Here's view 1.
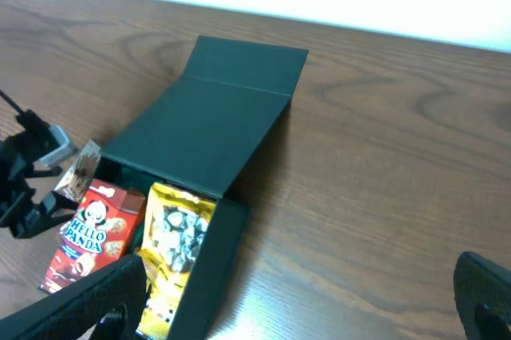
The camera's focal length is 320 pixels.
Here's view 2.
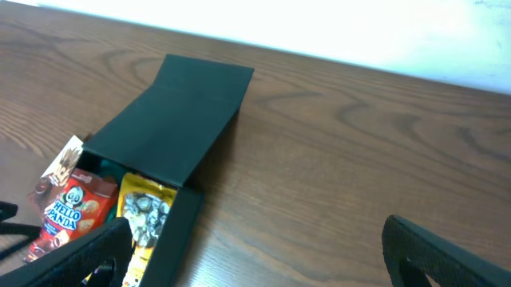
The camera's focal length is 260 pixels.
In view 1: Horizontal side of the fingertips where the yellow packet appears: left
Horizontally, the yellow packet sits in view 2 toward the left.
